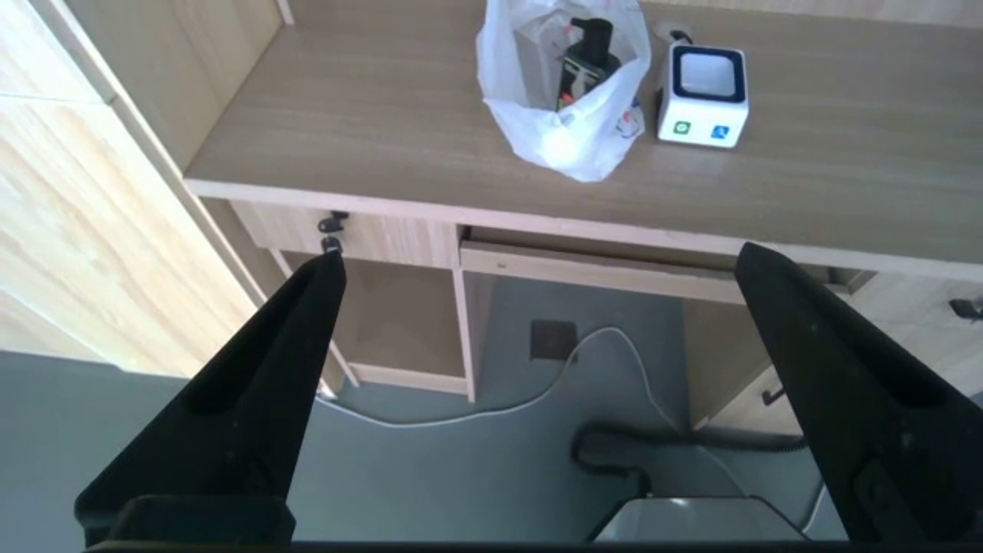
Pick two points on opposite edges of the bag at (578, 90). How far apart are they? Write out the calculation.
Actual size ≈ 15.2 cm
Endpoints: (483, 90), (636, 90)
Apparent size = 636 - 483 = 153 px
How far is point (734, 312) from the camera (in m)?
0.942
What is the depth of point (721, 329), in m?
0.991
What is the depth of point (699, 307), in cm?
112.5
